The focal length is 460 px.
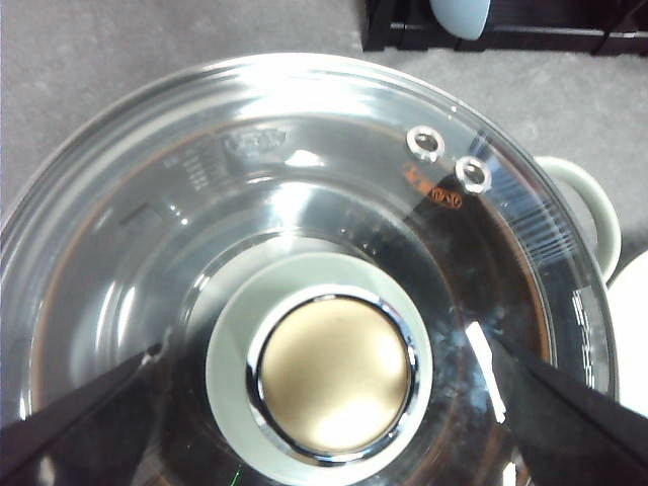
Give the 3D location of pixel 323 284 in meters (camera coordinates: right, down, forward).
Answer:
(-0.004, 0.013, 0.138)

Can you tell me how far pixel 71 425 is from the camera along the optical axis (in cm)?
8.5

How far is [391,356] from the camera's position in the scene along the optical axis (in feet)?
0.399

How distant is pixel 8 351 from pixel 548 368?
0.177 m

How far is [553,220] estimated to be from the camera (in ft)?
0.640

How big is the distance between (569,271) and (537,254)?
0.014m

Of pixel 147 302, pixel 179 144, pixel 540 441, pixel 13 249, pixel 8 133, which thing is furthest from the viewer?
pixel 8 133

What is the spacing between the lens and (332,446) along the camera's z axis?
11.6 centimetres

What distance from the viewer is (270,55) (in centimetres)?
18.9

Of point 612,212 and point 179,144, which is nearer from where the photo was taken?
point 179,144

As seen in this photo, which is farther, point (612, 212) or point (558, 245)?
point (612, 212)

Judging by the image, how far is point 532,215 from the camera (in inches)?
7.69

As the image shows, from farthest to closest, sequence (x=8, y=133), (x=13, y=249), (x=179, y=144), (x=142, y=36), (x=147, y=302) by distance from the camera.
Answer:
(x=142, y=36)
(x=8, y=133)
(x=147, y=302)
(x=179, y=144)
(x=13, y=249)

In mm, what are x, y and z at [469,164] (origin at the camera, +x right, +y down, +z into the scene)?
(54, -32, 190)

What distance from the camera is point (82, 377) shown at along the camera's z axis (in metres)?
0.192

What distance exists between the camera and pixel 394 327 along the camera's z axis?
0.409 feet

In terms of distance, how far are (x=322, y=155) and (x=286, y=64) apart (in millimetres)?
40

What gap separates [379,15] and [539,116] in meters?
0.150

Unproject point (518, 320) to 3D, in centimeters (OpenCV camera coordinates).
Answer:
(8.1, 3.5, 20.5)

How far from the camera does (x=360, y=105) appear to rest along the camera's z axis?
7.68 inches

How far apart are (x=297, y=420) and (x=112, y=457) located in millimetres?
42

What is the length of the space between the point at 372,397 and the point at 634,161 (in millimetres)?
354

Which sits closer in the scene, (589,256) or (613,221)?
(589,256)
